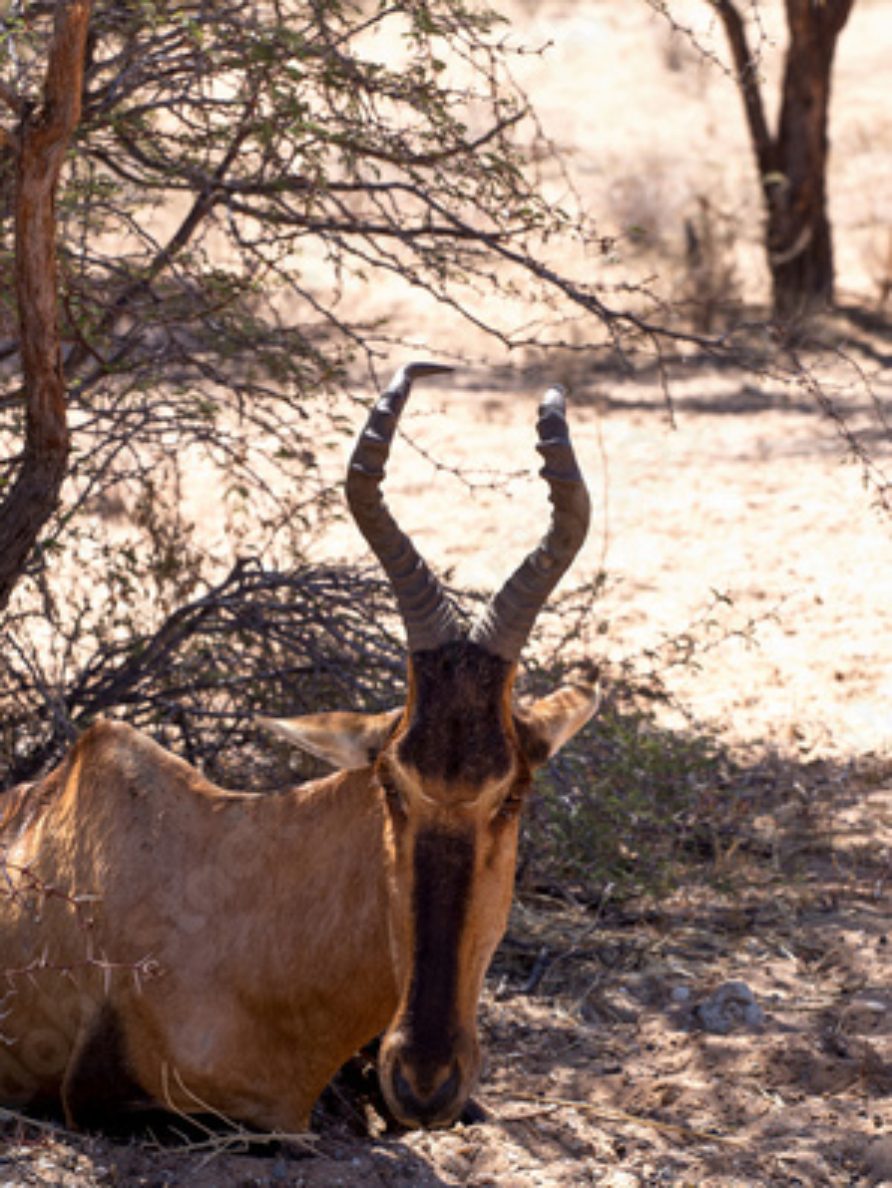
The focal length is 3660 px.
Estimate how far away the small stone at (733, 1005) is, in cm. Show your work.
Edges: (695, 1013), (763, 1013)
Actual span ≈ 24.2 cm
Span in the image = 763 − 695 = 68 px
Depth = focal length × actual span / span in the image = 3660 × 24.2 / 68 = 1302.5 cm
